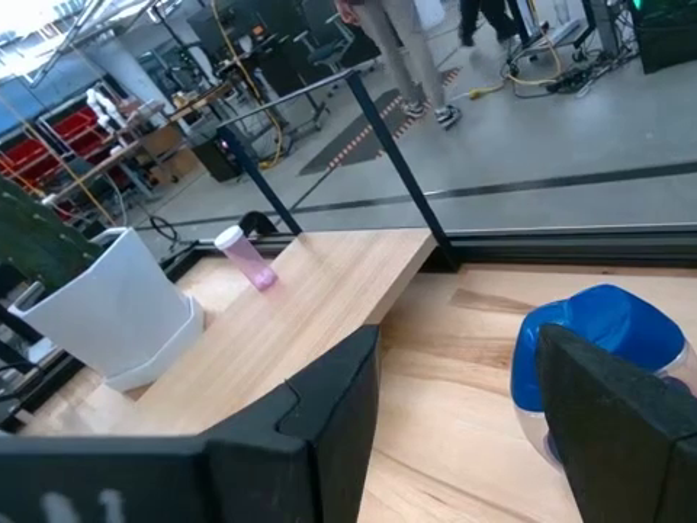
Guess how far the small pink bottle is from the lens.
[a] 66 centimeters
[b] 42 centimeters
[c] 163 centimeters
[d] 104 centimeters
Answer: [b] 42 centimeters
To center the gripper on the small pink bottle, go left or right?
[a] right
[b] left
Answer: [b] left
